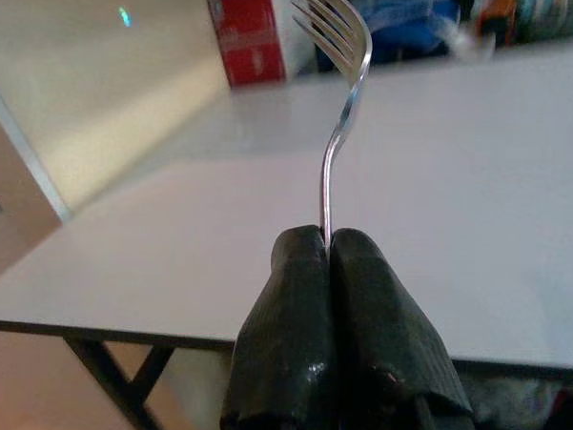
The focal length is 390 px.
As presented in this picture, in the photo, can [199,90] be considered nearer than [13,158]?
No

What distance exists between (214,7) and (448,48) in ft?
1.628

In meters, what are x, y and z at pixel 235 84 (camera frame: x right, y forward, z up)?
(-0.115, 0.881, 0.297)

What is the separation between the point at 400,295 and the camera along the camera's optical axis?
0.222 feet

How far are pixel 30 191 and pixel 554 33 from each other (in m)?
0.934

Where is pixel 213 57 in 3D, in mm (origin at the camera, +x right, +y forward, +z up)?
(-159, 836, 339)

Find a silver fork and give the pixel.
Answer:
[358,71]

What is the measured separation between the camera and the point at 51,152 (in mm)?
473

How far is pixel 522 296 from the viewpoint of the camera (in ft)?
0.777

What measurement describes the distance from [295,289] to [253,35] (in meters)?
0.857

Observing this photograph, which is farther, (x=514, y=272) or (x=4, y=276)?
(x=4, y=276)

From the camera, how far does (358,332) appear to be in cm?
6.1

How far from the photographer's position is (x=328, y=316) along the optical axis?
65 millimetres

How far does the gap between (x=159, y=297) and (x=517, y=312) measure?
10.03 inches

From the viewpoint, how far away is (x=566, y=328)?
0.214 m

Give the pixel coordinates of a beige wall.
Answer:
[100,88]

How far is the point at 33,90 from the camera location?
0.452 meters

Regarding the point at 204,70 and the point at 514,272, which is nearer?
the point at 514,272

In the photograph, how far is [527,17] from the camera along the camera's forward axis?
0.784 m
